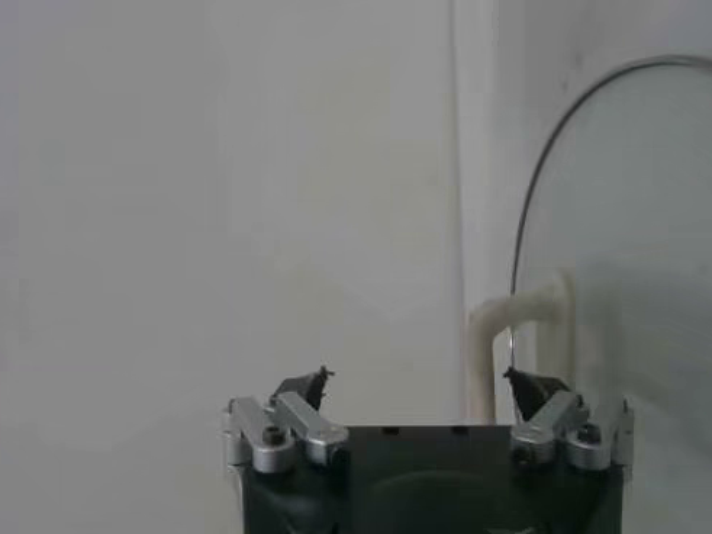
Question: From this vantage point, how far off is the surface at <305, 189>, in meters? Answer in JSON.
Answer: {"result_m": 0.573}

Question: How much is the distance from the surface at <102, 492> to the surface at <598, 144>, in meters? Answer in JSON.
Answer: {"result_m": 0.656}

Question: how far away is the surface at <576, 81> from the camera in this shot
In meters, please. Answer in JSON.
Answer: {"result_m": 0.246}

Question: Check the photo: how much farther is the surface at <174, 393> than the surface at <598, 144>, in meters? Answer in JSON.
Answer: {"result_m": 0.368}

